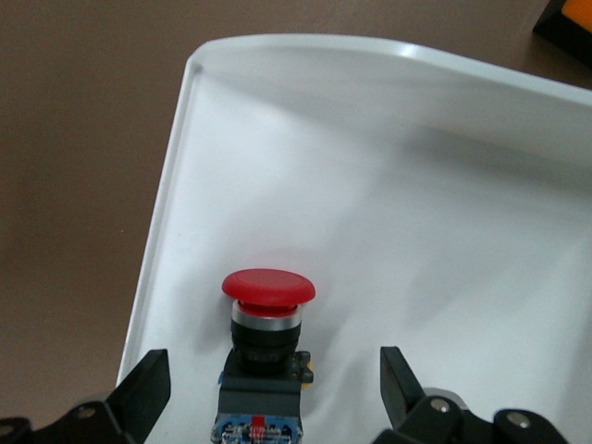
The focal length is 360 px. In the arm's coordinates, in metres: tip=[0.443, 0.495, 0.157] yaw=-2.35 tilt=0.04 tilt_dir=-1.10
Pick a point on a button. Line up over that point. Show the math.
Button: pixel (265, 351)
Going straight down, the gripper lands at: (274, 353)
Offset right in the picture ~ -0.002 m
Offset up in the picture ~ 0.011 m
Picture right, in the arm's axes = (cos(yaw), sin(yaw)) = (cos(-2.35), sin(-2.35)) = (-0.703, -0.711)
Picture up, in the arm's axes = (-sin(yaw), cos(yaw)) = (0.711, -0.703)
Move = offset right * picture right + offset up * picture up = -0.002 * (-0.703, -0.711) + 0.011 * (0.711, -0.703) = (0.009, -0.006) m
New position = tip + move = (0.443, 0.495) + (0.009, -0.006) = (0.452, 0.489) m
Distance to move = sqrt(0.009**2 + (-0.006)**2) = 0.011 m
Lined up before moving (within 0.02 m)? 0.011 < 0.02, so yes
